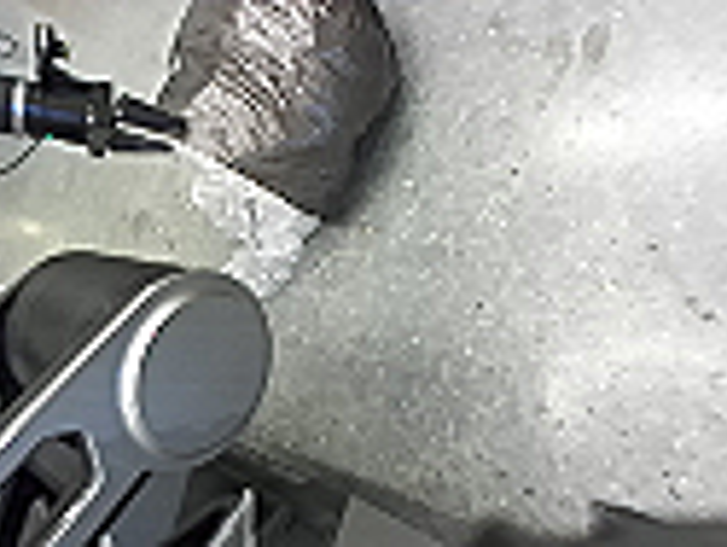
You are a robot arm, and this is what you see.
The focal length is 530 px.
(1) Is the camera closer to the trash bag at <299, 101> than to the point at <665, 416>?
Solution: nope
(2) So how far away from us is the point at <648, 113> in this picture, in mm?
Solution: 509 mm
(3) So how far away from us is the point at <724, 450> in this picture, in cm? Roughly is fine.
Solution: 42 cm
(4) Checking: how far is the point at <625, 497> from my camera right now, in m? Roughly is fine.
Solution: 0.46 m
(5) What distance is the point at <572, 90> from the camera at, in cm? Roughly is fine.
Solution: 56 cm
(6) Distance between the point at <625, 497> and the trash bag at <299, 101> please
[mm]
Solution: 496 mm
